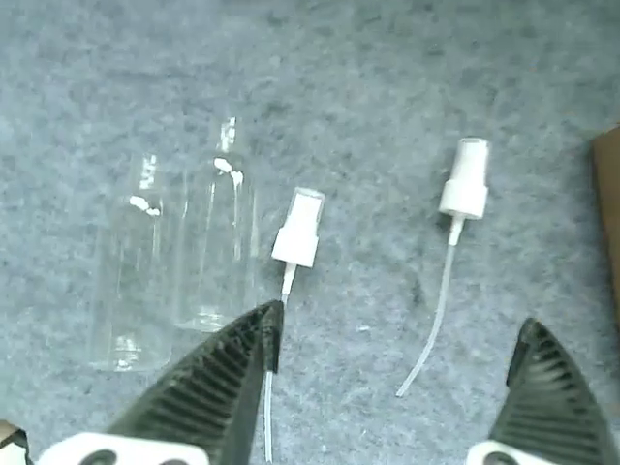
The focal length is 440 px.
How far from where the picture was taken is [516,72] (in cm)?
25.0

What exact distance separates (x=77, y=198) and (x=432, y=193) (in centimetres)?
20.4

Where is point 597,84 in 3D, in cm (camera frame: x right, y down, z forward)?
(15.7, -8.4, 24.8)

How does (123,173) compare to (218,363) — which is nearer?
(218,363)

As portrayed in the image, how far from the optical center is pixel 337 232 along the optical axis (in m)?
0.247

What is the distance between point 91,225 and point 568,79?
11.19 inches

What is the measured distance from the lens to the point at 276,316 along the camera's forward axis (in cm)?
11.9

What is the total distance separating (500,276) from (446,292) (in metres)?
0.031

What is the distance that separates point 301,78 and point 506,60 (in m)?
0.117

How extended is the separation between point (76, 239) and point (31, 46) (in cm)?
12.0

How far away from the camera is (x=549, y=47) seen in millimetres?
251

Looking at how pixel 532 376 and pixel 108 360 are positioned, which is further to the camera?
pixel 108 360

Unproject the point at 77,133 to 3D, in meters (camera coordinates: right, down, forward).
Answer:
(-0.142, -0.058, 0.255)

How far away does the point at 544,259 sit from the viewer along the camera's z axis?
242 mm

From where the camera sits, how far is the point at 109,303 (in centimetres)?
24.9

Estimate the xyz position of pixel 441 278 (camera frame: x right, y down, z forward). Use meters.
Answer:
(0.067, 0.025, 0.243)

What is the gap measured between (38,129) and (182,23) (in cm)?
10.5

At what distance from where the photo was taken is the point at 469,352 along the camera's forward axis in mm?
241

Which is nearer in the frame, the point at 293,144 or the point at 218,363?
the point at 218,363

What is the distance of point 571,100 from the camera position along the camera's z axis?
9.76 inches

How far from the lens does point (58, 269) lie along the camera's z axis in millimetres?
251
